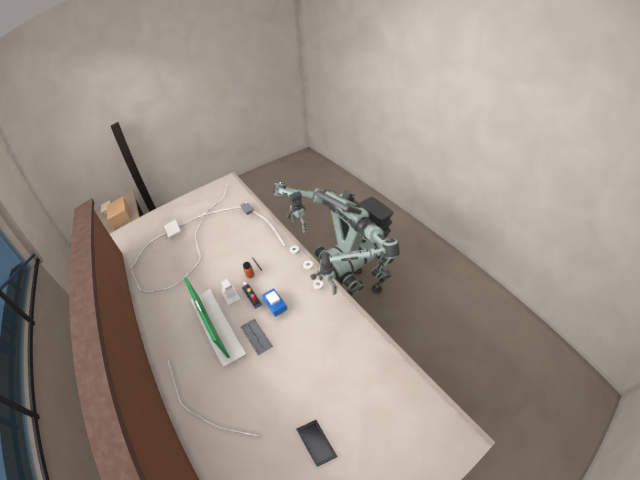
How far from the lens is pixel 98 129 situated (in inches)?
99.22

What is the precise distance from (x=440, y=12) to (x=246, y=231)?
2.361m

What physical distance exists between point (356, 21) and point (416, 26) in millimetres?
781

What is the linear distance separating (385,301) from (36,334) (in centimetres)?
309.3

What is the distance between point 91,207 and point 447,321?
2961 millimetres

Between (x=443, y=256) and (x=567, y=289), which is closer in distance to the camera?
(x=567, y=289)

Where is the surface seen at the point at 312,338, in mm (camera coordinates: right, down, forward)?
(-42, 545, 1576)

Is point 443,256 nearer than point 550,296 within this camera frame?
No

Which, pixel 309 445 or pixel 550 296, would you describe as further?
pixel 550 296

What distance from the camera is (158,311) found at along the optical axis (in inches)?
67.73

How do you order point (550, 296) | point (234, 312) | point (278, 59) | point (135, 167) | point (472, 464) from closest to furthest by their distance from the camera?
point (472, 464), point (234, 312), point (550, 296), point (135, 167), point (278, 59)

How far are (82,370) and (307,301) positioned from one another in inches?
50.36

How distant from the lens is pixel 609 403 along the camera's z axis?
147.3 cm

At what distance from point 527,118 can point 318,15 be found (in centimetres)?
262.7

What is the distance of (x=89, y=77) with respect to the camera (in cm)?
212.1

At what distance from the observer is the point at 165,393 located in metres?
1.338

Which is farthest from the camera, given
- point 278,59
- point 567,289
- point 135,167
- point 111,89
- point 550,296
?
point 278,59

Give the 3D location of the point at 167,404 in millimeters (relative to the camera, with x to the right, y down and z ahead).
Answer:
(-833, 899, 1293)

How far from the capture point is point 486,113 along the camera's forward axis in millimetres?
1930

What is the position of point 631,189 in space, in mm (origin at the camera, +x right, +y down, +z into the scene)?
(2042, -331, 1140)

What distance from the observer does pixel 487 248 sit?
2.552m

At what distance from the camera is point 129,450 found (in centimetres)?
66.7

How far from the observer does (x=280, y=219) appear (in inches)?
133.41
